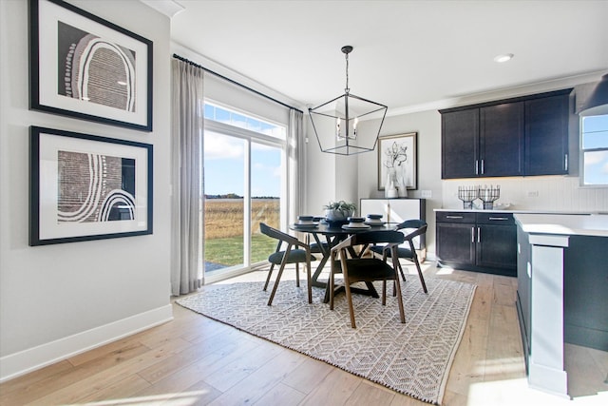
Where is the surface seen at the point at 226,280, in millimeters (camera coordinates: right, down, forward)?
(-1045, 1038, 3887)

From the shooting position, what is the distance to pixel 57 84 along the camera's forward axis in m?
1.92

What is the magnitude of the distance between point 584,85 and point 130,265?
5747 mm

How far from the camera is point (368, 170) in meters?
5.71

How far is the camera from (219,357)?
2.01 meters

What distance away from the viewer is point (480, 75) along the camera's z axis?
389 cm

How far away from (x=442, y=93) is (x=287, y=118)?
99.4 inches

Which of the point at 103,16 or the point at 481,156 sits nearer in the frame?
the point at 103,16

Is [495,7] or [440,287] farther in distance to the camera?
[440,287]

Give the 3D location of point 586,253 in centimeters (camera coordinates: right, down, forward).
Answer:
(202, 36, 206)

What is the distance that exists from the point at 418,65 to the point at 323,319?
3.19 meters

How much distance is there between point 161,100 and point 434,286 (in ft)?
11.8

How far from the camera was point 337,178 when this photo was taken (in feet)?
17.0

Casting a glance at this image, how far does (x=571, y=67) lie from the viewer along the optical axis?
3.60 meters

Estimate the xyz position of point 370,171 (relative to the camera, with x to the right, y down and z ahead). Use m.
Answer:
(1.32, -0.62, 5.68)

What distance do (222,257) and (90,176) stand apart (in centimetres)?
222

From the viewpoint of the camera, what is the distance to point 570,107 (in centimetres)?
386

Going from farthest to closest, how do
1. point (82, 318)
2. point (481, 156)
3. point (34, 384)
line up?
point (481, 156), point (82, 318), point (34, 384)

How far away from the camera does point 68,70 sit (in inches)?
77.9

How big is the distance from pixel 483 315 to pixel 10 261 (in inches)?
145

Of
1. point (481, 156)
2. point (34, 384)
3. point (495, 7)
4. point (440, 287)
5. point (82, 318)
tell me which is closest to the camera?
point (34, 384)

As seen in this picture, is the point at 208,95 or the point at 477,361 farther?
the point at 208,95

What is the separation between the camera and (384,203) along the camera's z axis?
5.13m
